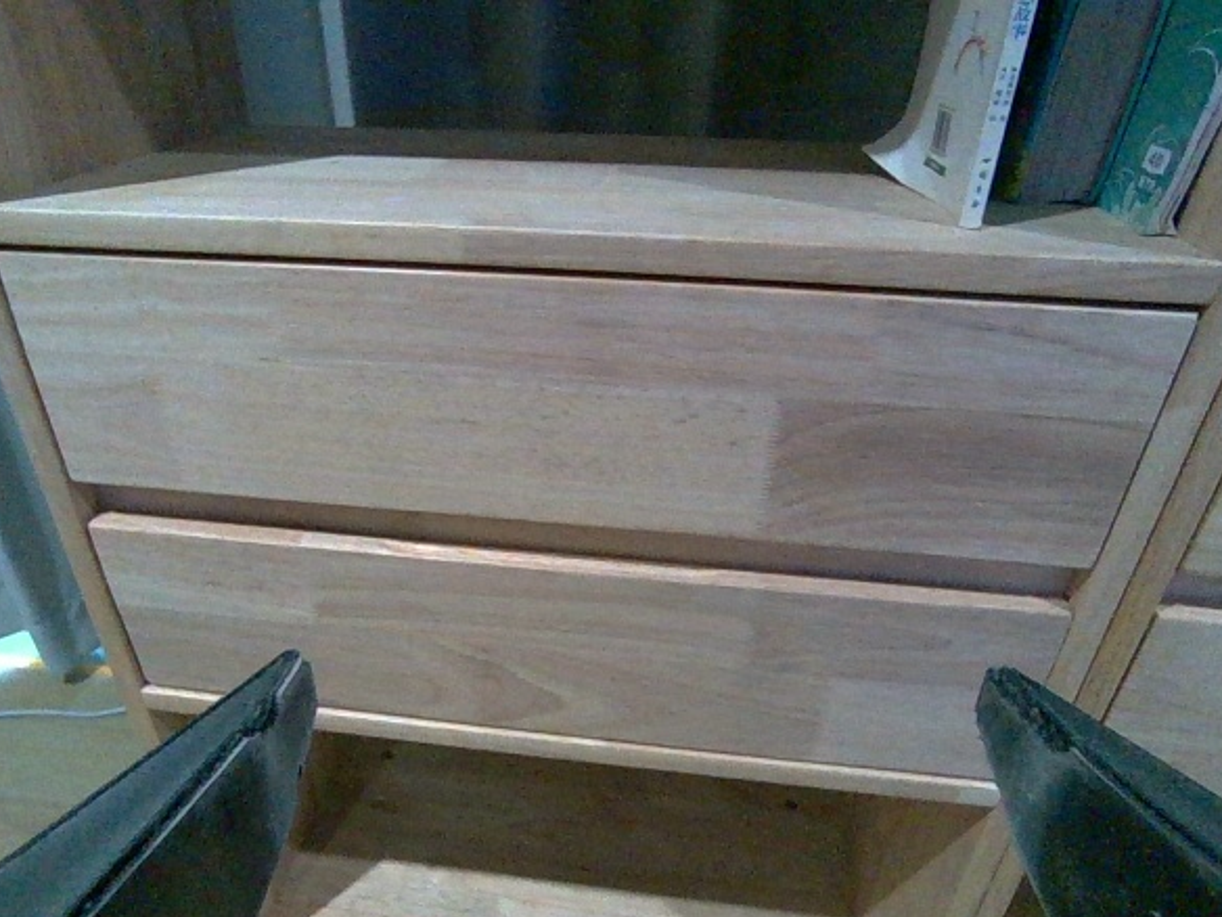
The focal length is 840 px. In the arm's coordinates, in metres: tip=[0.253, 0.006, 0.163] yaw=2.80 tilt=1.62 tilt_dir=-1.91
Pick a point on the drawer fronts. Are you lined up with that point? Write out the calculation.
Drawer fronts: at (591, 398)
Spot straight below the gripper: (631, 822)
Offset right in the picture ~ 0.004 m
Offset up in the picture ~ 0.297 m
Picture right, in the arm's axes = (cos(yaw), sin(yaw)) = (cos(2.80), sin(2.80)) = (-0.942, 0.335)
Picture up, in the arm's axes = (-sin(yaw), cos(yaw)) = (-0.335, -0.942)
Move = offset right * picture right + offset up * picture up = 0.004 * (-0.942, 0.335) + 0.297 * (-0.335, -0.942) = (-0.103, -0.278) m
Target = tip + move = (0.253, 0.006) + (-0.103, -0.278) = (0.150, -0.272) m
Length of the move = sqrt((-0.103)**2 + (-0.278)**2) = 0.296 m
Lined up (within 0.02 m)? 0.296 >= 0.02, so no
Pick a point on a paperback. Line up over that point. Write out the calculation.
Paperback: at (963, 109)
Spot straight below the gripper: (631, 822)
Offset right in the picture ~ 0.173 m
Offset up in the picture ~ 0.344 m
Picture right, in the arm's axes = (cos(yaw), sin(yaw)) = (cos(2.80), sin(2.80)) = (-0.942, 0.335)
Picture up, in the arm's axes = (-sin(yaw), cos(yaw)) = (-0.335, -0.942)
Move = offset right * picture right + offset up * picture up = 0.173 * (-0.942, 0.335) + 0.344 * (-0.335, -0.942) = (-0.278, -0.266) m
Target = tip + move = (0.253, 0.006) + (-0.278, -0.266) = (-0.025, -0.260) m
Length of the move = sqrt((-0.278)**2 + (-0.266)**2) = 0.385 m
Lined up before the move (within 0.02 m)? 0.385 >= 0.02, so no
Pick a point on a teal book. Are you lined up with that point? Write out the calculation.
Teal book: at (1168, 118)
Spot straight below the gripper: (631, 822)
Offset right in the picture ~ 0.253 m
Offset up in the picture ~ 0.320 m
Picture right, in the arm's axes = (cos(yaw), sin(yaw)) = (cos(2.80), sin(2.80)) = (-0.942, 0.335)
Picture up, in the arm's axes = (-sin(yaw), cos(yaw)) = (-0.335, -0.942)
Move = offset right * picture right + offset up * picture up = 0.253 * (-0.942, 0.335) + 0.320 * (-0.335, -0.942) = (-0.346, -0.217) m
Target = tip + move = (0.253, 0.006) + (-0.346, -0.217) = (-0.093, -0.211) m
Length of the move = sqrt((-0.346)**2 + (-0.217)**2) = 0.408 m
Lined up (within 0.02 m)? 0.408 >= 0.02, so no
